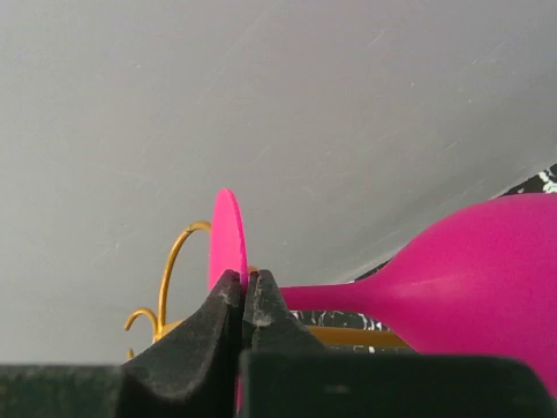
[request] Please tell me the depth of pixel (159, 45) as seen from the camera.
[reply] 0.306m
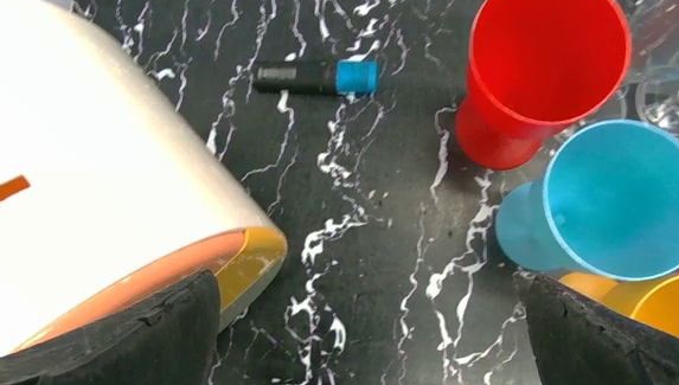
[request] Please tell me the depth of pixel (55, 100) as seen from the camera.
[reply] 0.241m
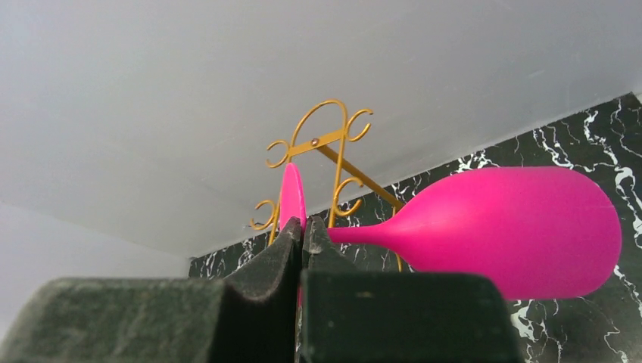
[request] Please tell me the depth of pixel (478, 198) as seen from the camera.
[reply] 0.168m
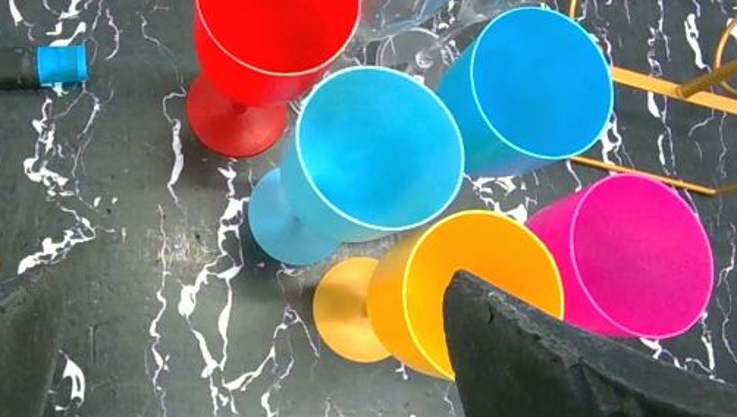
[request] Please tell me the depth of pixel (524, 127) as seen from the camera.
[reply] 0.415m
